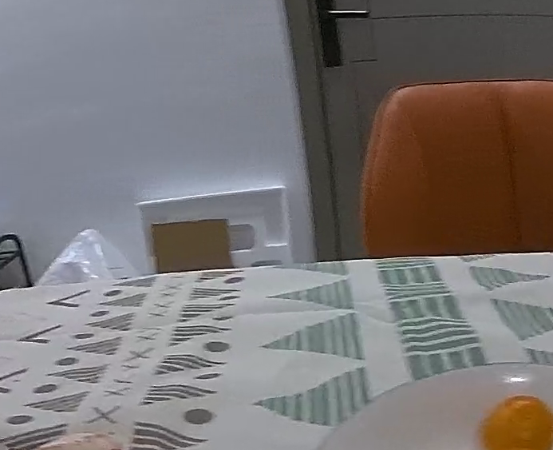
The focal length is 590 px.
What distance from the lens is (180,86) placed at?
1.78 m

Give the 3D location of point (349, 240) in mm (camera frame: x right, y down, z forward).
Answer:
(228, 47, 1848)

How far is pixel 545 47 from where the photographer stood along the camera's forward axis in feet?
5.29

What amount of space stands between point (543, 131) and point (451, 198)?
0.616 ft

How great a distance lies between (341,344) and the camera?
0.43 metres

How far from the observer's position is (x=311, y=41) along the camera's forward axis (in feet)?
5.56

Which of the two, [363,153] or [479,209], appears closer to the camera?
[479,209]

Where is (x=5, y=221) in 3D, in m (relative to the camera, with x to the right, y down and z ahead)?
(-0.949, -0.035, 1.957)

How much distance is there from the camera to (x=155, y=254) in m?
1.86

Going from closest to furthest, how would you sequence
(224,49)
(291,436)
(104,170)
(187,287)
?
1. (291,436)
2. (187,287)
3. (224,49)
4. (104,170)

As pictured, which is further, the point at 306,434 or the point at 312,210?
the point at 312,210

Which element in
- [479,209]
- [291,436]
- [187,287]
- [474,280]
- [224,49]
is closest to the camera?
[291,436]

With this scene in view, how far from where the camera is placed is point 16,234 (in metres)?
1.97

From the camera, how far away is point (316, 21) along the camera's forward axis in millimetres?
1678

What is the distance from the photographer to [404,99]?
32.31 inches

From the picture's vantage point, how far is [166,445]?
335 millimetres

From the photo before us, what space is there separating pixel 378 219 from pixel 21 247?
5.145 feet

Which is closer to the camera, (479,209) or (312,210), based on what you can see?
(479,209)

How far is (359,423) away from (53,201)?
1.83 m

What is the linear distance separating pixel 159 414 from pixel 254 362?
0.09 meters

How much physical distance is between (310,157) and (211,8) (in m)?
0.54

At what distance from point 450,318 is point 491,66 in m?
1.42

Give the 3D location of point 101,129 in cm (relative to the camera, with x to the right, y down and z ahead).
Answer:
(-55.0, -31.7, 183.8)
